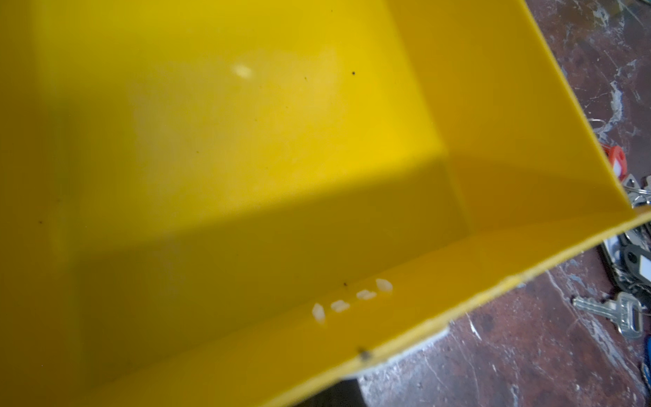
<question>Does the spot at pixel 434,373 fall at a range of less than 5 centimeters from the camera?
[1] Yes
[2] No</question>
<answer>[2] No</answer>
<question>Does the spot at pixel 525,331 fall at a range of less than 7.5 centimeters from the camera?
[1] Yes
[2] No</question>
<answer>[2] No</answer>
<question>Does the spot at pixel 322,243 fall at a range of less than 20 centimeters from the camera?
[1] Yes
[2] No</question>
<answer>[1] Yes</answer>
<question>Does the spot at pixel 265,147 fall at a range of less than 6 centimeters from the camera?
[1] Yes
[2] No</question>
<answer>[2] No</answer>
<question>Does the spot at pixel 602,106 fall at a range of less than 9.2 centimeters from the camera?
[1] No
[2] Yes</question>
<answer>[1] No</answer>
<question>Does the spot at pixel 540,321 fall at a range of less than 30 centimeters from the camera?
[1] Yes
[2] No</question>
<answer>[1] Yes</answer>
